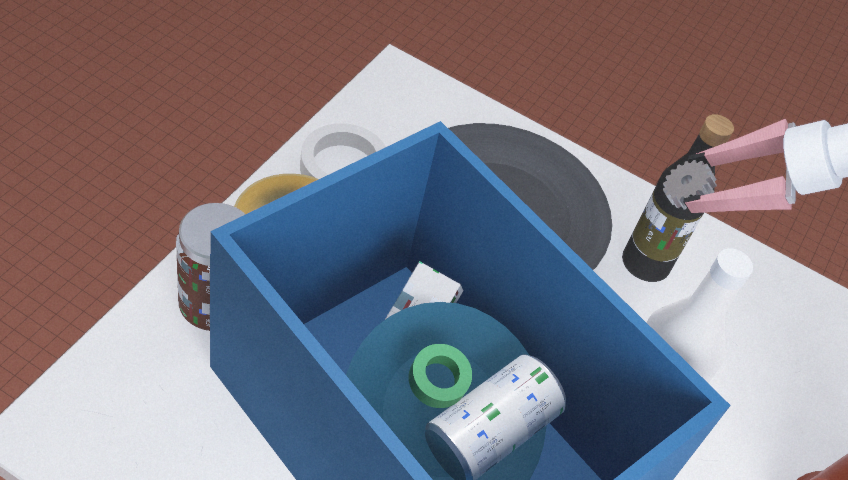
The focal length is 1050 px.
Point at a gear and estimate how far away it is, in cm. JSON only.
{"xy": [689, 182], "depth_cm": 104.7}
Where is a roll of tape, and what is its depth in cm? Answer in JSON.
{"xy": [447, 360], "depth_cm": 96.5}
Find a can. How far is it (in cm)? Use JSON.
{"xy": [495, 418], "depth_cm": 93.6}
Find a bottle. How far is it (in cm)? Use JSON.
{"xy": [666, 221], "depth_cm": 115.0}
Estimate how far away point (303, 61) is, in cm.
266.6
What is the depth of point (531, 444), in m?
1.01
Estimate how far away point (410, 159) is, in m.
1.01
